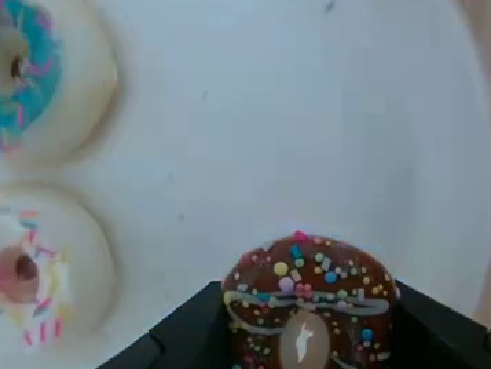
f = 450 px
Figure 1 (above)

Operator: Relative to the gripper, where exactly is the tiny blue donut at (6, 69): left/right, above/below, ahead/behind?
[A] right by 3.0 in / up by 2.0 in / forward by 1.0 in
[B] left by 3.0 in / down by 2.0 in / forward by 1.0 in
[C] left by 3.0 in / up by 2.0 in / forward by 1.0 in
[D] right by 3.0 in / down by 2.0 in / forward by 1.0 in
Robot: [C]
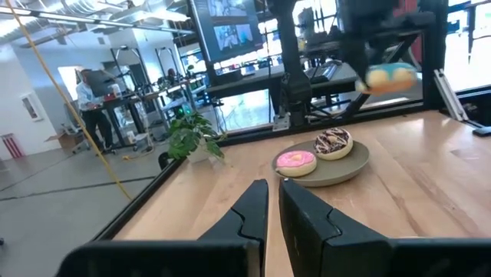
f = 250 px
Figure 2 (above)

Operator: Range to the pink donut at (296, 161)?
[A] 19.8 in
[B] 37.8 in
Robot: [A]
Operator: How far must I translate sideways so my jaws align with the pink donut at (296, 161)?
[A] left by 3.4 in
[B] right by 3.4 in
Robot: [B]
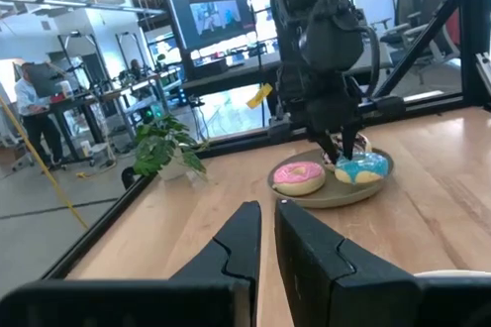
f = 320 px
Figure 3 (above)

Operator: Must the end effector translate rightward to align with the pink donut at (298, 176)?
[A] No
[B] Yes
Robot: [B]
